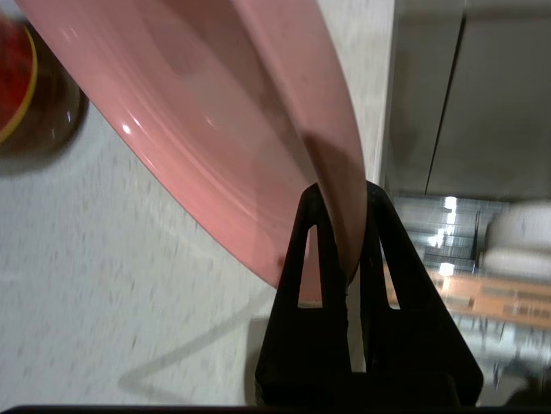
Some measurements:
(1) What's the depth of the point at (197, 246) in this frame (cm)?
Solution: 23.7 cm
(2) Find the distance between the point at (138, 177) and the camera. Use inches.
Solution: 10.1 in
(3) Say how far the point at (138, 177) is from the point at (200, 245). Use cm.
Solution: 6.6 cm
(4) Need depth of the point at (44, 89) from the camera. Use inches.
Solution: 9.8 in
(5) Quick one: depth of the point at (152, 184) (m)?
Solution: 0.254 m
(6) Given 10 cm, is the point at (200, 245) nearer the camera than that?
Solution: No
